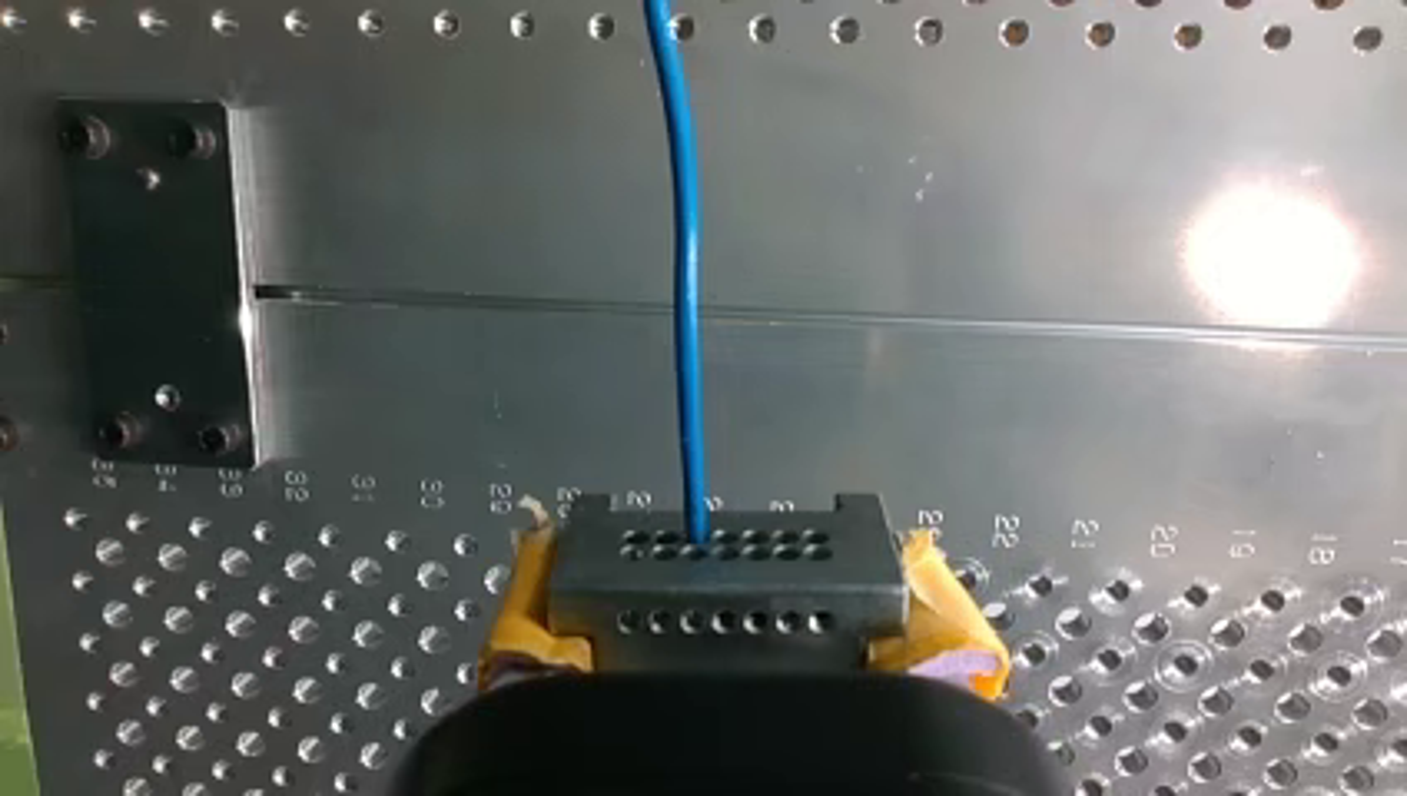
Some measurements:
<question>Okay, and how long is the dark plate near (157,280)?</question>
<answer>about 99mm</answer>
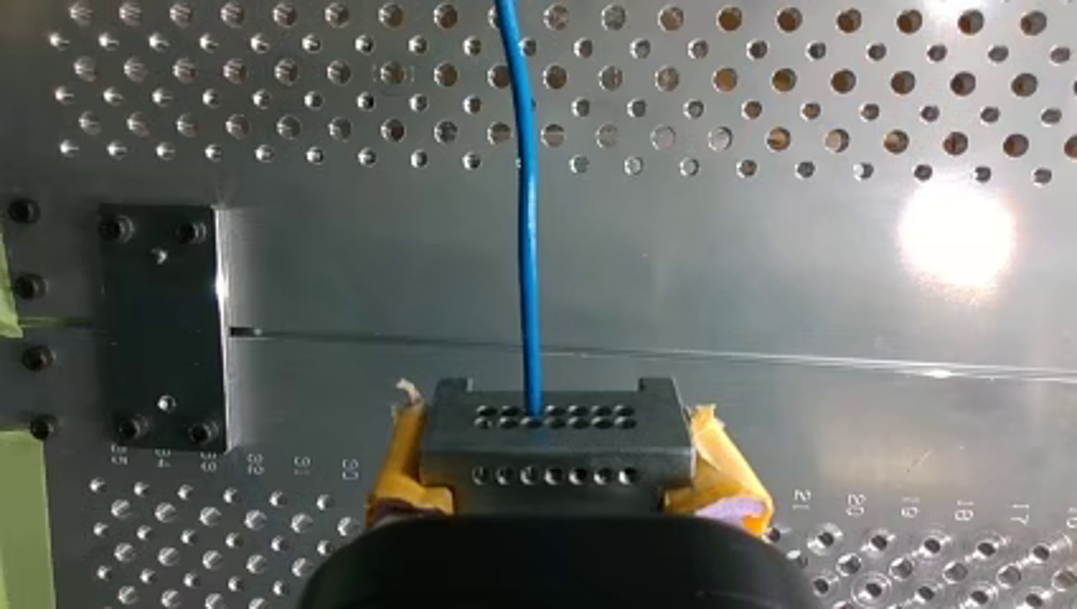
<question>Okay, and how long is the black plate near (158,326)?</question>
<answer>about 98mm</answer>
